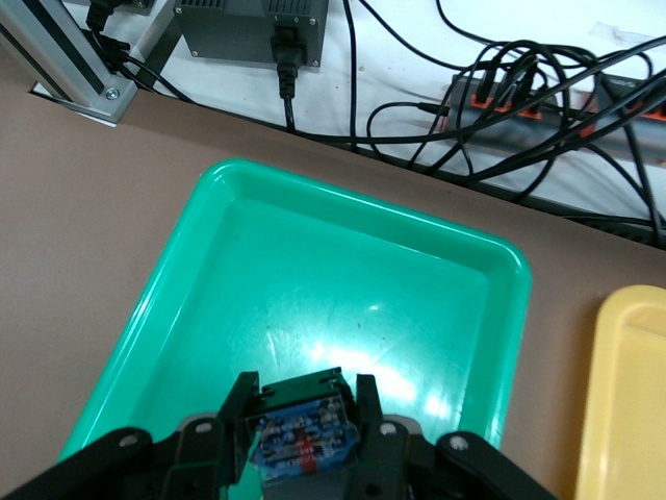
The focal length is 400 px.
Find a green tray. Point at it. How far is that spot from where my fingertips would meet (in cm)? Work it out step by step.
Where the fingertips would meet: at (309, 398), depth: about 16.4 cm
Green tray: at (287, 275), depth: about 30.3 cm
Ahead = object depth - fingertip depth = 30.3 - 16.4 = 13.9 cm
Right of the fingertips: about -2.5 cm
Down from the fingertips: about -4.2 cm
Straight-line distance = sqrt(ahead^2 + right^2 + down^2) = sqrt(13.9^2 + (-2.5)^2 + (-4.2)^2) = 14.7 cm
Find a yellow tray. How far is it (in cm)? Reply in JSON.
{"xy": [622, 453], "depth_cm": 26.4}
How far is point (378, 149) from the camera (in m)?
0.35
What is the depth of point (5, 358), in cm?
28.3
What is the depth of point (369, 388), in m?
0.14
